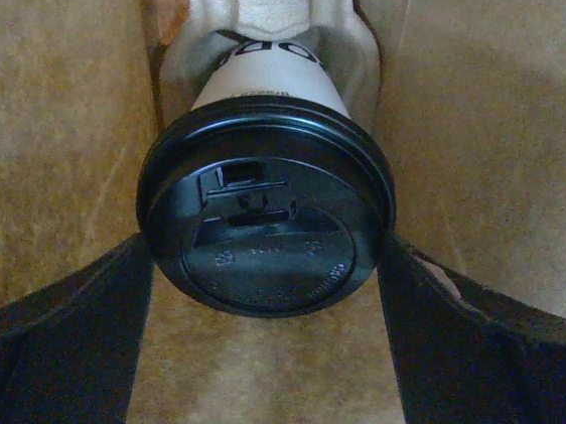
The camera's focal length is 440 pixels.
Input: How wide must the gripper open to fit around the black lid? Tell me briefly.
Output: To fit around the black lid, the fingers should spread 77 mm.
